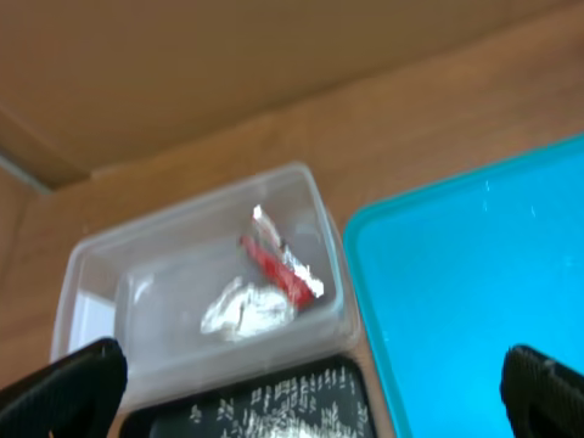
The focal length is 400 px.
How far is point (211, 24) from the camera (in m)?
0.539
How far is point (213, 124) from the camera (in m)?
0.677
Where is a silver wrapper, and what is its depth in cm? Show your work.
Position in the image: (263, 225)
Endpoints: (253, 214), (319, 297)
Apparent size = √((319 − 253)² + (297 − 214)²) = 106 px
Actual size ≈ 12.9 cm
Distance = focal length × actual size ÷ apparent size = 400 × 12.9 ÷ 106 = 48.7 cm
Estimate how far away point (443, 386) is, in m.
0.385
